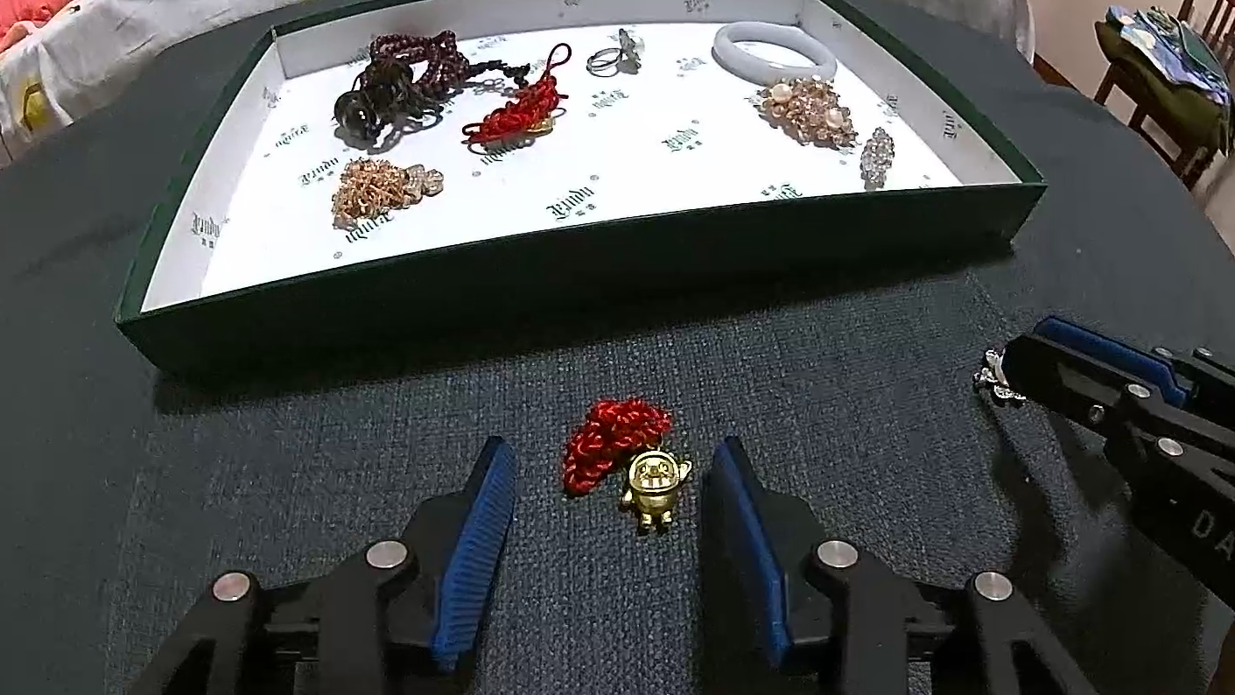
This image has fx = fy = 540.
[request] how long is the red tassel charm near (616,431) actually, not in the image
1: 1.5 inches 2: 1.0 inches
[reply] 2
[request] Jaw opening for the gold charm near (656,473)? Give it in inches.
[reply] 0.5 inches
[request] depth from camera for the tray
1: 1.7 inches 2: 0.8 inches 3: 3.6 inches 4: 7.5 inches
[reply] 4
[request] what is distance between the red tassel charm near (616,431) and the tray near (660,186)
1: 8.5 inches 2: 4.0 inches
[reply] 2
